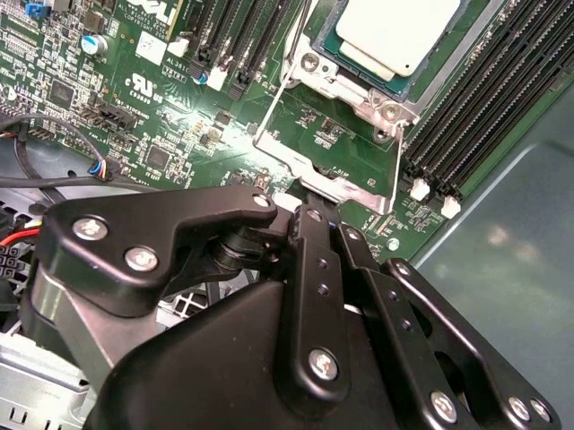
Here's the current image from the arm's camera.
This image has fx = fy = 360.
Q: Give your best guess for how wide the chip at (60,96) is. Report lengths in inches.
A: Width-wise, the chip at (60,96) comes in at 0.5 inches.
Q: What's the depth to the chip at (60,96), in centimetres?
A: In camera coordinates, the chip at (60,96) has a depth of 18.7 centimetres.
